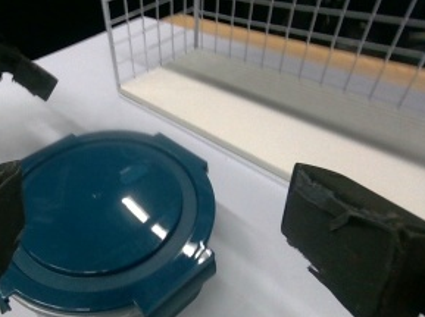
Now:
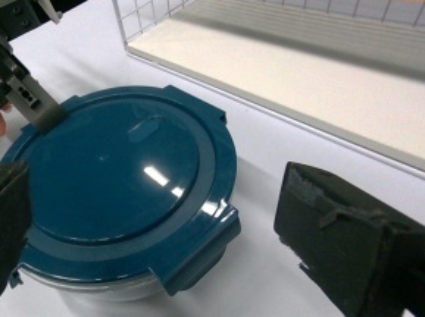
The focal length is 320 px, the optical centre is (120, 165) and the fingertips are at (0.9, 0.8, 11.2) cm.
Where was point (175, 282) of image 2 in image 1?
[156, 315]
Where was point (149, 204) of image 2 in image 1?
[134, 242]
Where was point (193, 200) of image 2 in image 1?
[175, 241]
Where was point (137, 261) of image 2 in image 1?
[121, 294]
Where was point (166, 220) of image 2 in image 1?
[150, 258]
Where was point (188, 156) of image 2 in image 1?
[173, 200]
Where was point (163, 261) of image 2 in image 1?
[147, 295]
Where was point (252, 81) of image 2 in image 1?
[232, 133]
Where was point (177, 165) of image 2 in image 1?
[162, 207]
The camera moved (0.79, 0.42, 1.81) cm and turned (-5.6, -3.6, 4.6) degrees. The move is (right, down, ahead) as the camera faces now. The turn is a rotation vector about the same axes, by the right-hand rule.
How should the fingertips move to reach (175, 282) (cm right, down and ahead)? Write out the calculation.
In image 1: (156, 315)
Lens distortion: small
With the camera's turn undone = (156, 315) rotated by (5.6, 3.6, -4.6) degrees = (185, 276)
Disparity in x = 185 - 175 = 10 px
Pixels from centre = 185 - 120 = 65 px
Depth = (focal length * move right - pixels from centre * move ahead) / disparity = (320 * 0.79 - 65 * 1.81) / 10 = (252.8 - 117.65) / 10 = 135.15 / 10 = 13.5 cm
Right of the camera = (x - centre x) * depth / focal length = (175 - 120) * 13.5 / 320 = 2.3 cm
Down from the camera = (y - centre y) * depth / focal length = (282 - 165) * 13.5 / 320 = 4.9 cm
Offset = (right, down, depth) - fingertips = (2.3, 4.9, 13.5) - (0.9, 0.8, 11.2) = (1.4, 4.1, 2.3) cm
If I closed now, would that point be between the fingertips? no
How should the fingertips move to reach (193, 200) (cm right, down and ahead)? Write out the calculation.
In image 1: (175, 241)
Lens distortion: small
With the camera's turn undone = (175, 241) rotated by (5.6, 3.6, -4.6) degrees = (199, 204)
Disparity in x = 199 - 193 = 6 px, too small to triangulate
Depth ≈ 15.6 cm
Right of the camera = (x - centre x) * depth / focal length = (193 - 120) * 15.6 / 320 = 3.6 cm
Down from the camera = (y - centre y) * depth / focal length = (200 - 165) * 15.6 / 320 = 1.7 cm
Offset = (right, down, depth) - fingertips = (3.6, 1.7, 15.6) - (0.9, 0.8, 11.2) = (2.7, 0.9, 4.4) cm
If I closed now, would that point be between the fingertips? no
